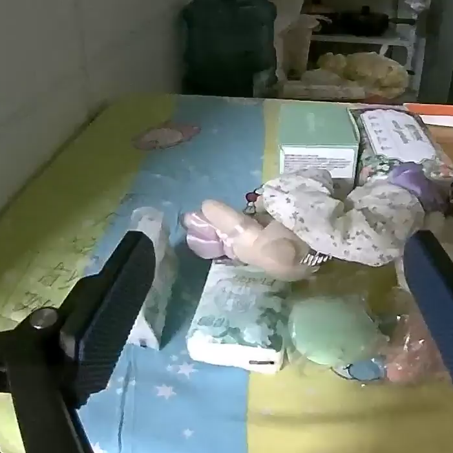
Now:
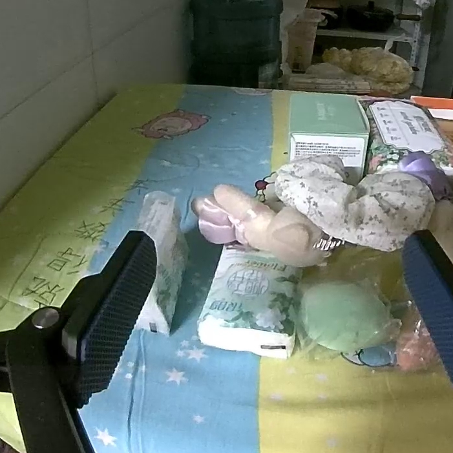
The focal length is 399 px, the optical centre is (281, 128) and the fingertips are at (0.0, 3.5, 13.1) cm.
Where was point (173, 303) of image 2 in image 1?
[162, 318]
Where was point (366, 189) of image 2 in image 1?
[354, 202]
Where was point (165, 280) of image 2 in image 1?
[153, 296]
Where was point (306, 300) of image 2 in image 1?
[294, 315]
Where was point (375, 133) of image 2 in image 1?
[366, 143]
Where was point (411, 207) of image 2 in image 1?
[399, 221]
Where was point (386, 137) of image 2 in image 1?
[377, 147]
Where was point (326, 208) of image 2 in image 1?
[312, 223]
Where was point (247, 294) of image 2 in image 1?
[235, 310]
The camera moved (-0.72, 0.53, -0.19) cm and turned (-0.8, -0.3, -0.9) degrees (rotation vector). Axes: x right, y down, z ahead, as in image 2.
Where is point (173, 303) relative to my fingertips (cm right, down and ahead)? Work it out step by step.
Match in image 1: (162, 318)
Lens distortion: too large to triangulate
Depth by eye ≈ 21.7 cm
Right of the camera ≈ -6.5 cm
Down from the camera ≈ 10.5 cm
Offset = (right, down, depth) - fingertips = (-6.5, 10.5, 21.7) - (0.0, 3.5, 13.1) = (-6.5, 7.0, 8.6) cm
If I closed now, would that point be between the fingertips? no
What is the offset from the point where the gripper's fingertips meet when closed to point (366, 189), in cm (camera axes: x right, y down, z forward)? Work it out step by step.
Match in image 1: (354, 202)
Lens distortion: small
With the camera's turn undone = (354, 202) rotated by (0.8, 0.3, 0.9) degrees = (355, 197)
Shift in x = 355 - 366 = -11 px
Pixels from centre = 355 - 281 = 74 px
Depth = (focal length · move right - pixels from centre · move ahead) / shift = (399 · (-0.72) - 74 · (-0.19)) / (-11) = (-287.28 - (-14.06)) / (-11) = -273.22 / (-11) = 24.8 cm
Right of the camera = (x - centre x) · depth / focal length = (366 - 281) · 24.8 / 399 = 5.3 cm
Down from the camera = (y - centre y) · depth / focal length = (189 - 128) · 24.8 / 399 = 3.8 cm
Offset = (right, down, depth) - fingertips = (5.3, 3.8, 24.8) - (0.0, 3.5, 13.1) = (5.3, 0.3, 11.7) cm
If I closed now, would that point be between the fingertips? no
